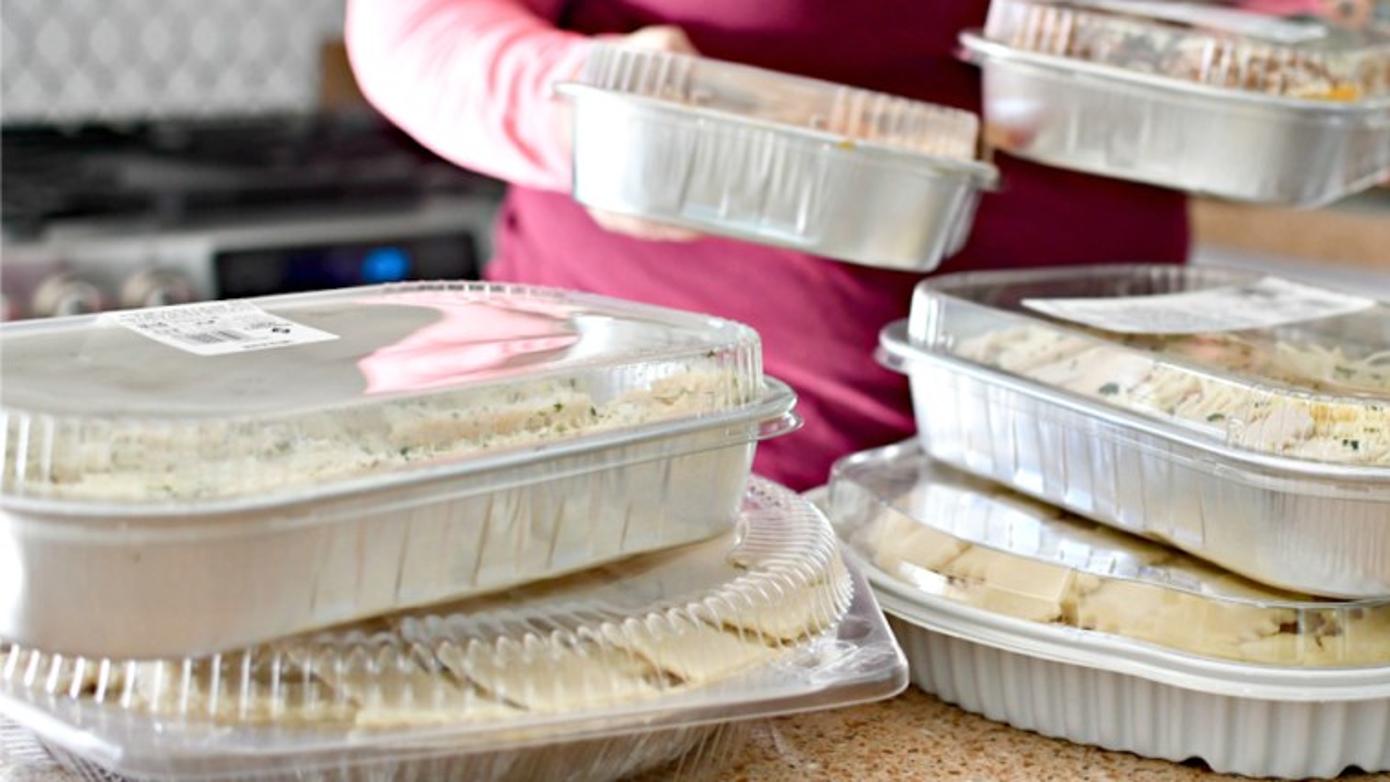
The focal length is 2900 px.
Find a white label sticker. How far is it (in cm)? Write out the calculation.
Pixel: (1205, 310)
Endpoints: (1022, 303), (1374, 303)
Size in the image = 1374 − 1022 = 352 px
Actual size ≈ 13.4 cm
Depth = focal length × actual size ÷ size in the image = 2900 × 13.4 ÷ 352 = 110.4 cm
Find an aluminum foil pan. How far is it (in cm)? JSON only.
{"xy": [1200, 127], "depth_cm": 116.6}
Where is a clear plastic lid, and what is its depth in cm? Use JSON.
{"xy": [1215, 37], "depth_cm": 116.7}
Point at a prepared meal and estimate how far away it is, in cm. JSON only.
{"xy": [1292, 365], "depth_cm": 104.8}
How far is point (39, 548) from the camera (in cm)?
85.8
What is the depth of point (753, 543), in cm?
98.5
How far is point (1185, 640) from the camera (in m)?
0.984
